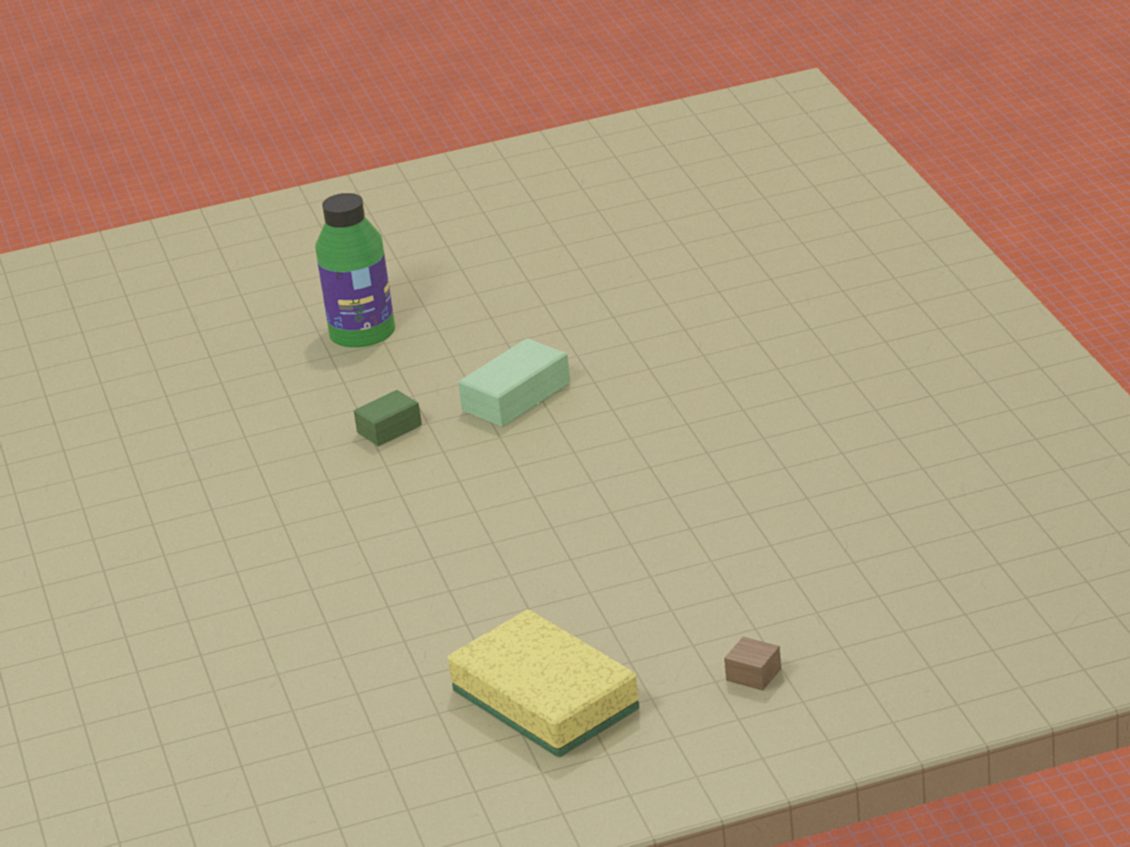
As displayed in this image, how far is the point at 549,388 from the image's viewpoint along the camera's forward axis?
2184 mm

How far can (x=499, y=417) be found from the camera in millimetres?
2154

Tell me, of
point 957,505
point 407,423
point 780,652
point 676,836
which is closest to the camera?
point 676,836

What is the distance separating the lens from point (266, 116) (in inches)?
165.17

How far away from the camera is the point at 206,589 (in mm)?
2023

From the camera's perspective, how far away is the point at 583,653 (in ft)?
6.149

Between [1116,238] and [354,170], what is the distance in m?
1.005

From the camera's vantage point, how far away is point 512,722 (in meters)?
1.858

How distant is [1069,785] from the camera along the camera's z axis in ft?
9.242

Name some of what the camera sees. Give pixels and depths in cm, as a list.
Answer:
- sponge [543, 682]: 185.3 cm

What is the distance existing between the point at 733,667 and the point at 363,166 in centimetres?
224.8

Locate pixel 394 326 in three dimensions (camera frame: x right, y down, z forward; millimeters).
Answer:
(-127, -73, 2290)

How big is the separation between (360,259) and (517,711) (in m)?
0.503

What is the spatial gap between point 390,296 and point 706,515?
1.186 feet

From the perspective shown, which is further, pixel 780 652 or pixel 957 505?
pixel 957 505

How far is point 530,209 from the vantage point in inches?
95.86

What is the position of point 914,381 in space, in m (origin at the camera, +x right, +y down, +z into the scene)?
(0.245, -0.029, 2.157)

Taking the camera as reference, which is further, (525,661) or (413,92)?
(413,92)
